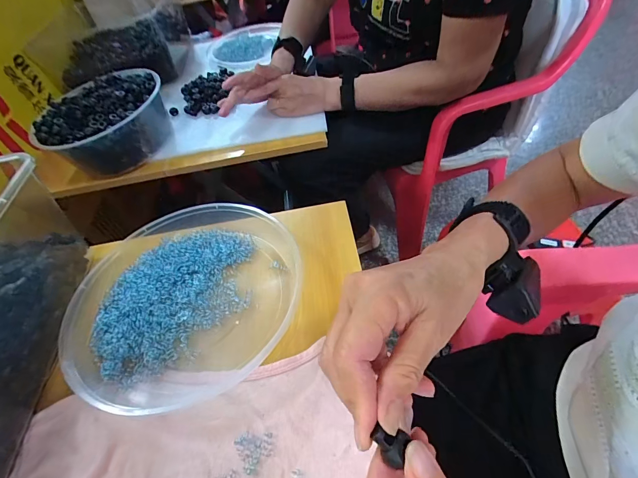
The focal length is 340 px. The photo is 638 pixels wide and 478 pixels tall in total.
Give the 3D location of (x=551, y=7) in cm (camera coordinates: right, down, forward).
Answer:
(41.2, -41.1, 60.2)

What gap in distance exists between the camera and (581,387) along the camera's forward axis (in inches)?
11.62

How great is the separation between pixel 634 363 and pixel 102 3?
118.4cm

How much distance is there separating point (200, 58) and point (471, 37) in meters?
0.66

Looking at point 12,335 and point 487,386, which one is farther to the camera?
point 487,386

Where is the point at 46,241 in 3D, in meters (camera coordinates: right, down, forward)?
(-0.304, 0.003, 0.377)

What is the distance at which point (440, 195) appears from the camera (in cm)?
111.2

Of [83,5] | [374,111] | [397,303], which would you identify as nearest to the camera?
[397,303]

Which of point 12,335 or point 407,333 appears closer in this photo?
point 407,333

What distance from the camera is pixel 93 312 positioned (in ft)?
1.17

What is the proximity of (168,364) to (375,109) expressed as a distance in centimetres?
53.0

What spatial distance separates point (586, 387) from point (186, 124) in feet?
2.40

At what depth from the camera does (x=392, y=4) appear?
54.6cm

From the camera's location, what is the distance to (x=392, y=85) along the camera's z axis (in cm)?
58.1

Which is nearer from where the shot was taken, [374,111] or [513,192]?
[513,192]

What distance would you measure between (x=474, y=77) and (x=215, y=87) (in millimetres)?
495

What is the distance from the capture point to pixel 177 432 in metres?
0.28

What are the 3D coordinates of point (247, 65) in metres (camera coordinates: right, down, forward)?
(-0.169, -0.411, 0.803)

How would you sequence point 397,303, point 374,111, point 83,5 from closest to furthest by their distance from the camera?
point 397,303
point 374,111
point 83,5

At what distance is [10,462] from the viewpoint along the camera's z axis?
282 millimetres

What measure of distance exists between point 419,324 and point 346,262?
18.9 cm

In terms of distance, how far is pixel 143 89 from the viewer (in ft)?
1.92

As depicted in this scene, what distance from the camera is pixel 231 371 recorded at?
314 mm
